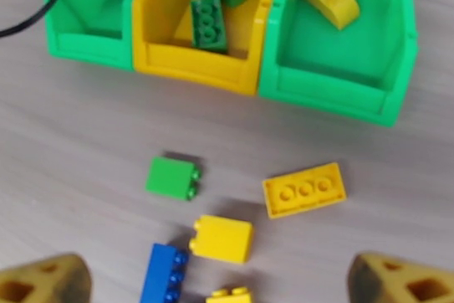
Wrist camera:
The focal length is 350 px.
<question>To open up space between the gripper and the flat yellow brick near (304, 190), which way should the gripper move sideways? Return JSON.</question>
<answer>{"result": "left"}</answer>
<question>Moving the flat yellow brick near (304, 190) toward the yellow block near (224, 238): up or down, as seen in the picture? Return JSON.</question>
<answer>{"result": "down"}</answer>
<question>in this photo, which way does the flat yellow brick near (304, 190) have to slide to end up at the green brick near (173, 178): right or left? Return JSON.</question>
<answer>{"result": "left"}</answer>
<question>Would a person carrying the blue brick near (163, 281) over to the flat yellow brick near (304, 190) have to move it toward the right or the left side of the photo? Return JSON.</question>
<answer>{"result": "right"}</answer>
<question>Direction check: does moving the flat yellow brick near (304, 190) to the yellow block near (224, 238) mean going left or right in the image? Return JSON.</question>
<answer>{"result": "left"}</answer>
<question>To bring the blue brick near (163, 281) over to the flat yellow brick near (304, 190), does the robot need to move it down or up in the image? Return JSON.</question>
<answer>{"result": "up"}</answer>
